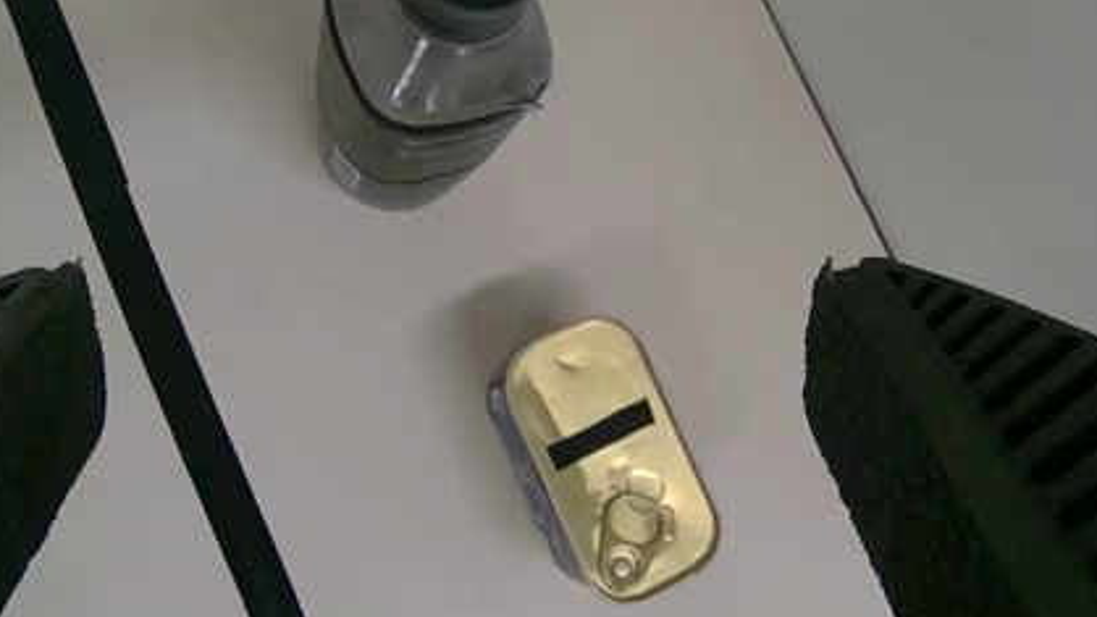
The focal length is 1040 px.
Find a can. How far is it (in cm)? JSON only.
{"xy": [618, 500], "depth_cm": 37.6}
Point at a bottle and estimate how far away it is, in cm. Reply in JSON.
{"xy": [436, 43], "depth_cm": 29.6}
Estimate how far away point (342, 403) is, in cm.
40.3
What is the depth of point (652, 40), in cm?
47.9
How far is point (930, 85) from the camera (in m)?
0.434
